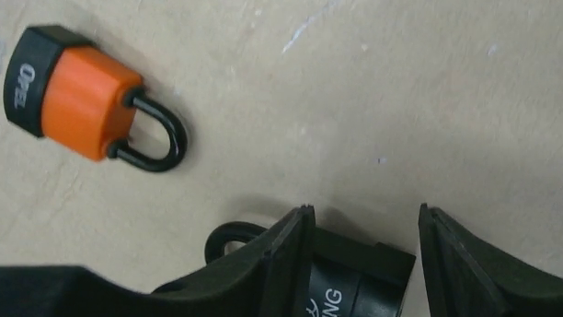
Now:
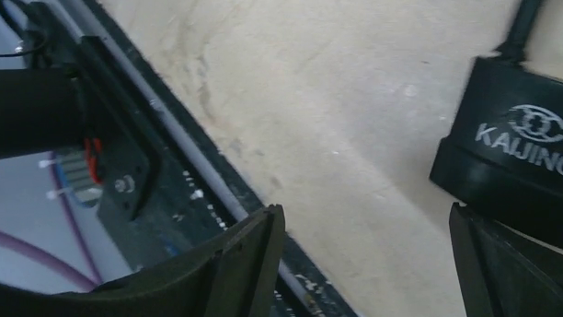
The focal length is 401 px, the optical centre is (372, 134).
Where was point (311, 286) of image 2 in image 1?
out of view
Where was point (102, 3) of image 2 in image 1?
out of view
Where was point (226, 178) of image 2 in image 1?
out of view
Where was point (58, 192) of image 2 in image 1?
out of view
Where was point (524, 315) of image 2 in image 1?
on the gripper
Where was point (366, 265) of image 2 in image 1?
out of view
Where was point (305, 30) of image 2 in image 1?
[73, 251]
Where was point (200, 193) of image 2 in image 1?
out of view
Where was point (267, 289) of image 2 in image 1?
on the gripper
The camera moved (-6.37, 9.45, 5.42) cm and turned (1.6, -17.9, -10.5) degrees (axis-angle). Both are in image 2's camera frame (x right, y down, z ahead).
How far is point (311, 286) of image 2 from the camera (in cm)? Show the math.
In image 1: out of view, so can't triangulate
Estimated depth ≈ 22.3 cm
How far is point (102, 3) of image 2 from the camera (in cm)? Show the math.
In image 1: out of view, so can't triangulate
Estimated depth ≈ 29.3 cm
